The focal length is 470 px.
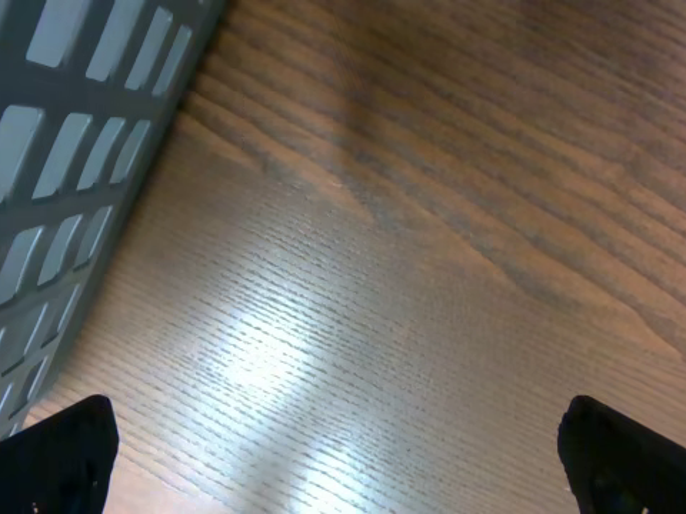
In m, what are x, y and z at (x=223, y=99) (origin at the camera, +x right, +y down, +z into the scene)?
(-0.056, -0.074, 0.215)

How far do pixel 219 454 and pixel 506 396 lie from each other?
154 millimetres

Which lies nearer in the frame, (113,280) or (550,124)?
(550,124)

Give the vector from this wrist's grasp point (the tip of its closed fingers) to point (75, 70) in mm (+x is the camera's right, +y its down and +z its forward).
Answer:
(-63, -79, 16)

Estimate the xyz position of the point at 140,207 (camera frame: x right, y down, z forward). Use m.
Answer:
(-0.100, -0.024, 0.227)

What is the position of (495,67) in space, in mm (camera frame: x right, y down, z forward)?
(67, -84, 205)

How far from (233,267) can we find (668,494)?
7.64 inches

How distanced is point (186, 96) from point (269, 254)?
0.276ft

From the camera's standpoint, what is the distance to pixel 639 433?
0.074 meters

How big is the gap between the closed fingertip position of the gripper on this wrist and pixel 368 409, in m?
0.150

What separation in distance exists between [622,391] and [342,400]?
137 millimetres

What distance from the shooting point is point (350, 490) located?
246mm

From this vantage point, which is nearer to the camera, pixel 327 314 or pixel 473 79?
pixel 473 79

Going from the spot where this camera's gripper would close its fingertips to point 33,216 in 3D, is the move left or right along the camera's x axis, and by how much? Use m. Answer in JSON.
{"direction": "left", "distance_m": 0.084}

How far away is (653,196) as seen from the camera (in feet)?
0.689

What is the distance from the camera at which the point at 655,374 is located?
22.4 cm

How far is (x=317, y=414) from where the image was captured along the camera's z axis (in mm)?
240

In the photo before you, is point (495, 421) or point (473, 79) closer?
point (473, 79)

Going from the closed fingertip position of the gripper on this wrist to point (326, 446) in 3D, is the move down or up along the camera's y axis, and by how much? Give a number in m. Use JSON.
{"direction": "down", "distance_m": 0.065}

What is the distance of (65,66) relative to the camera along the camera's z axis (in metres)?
0.106

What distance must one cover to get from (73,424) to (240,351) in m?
0.157

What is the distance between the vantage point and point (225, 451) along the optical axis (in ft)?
0.812

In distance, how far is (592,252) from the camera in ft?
0.709

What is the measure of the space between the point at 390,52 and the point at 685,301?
0.179 m

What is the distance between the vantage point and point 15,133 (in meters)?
0.102
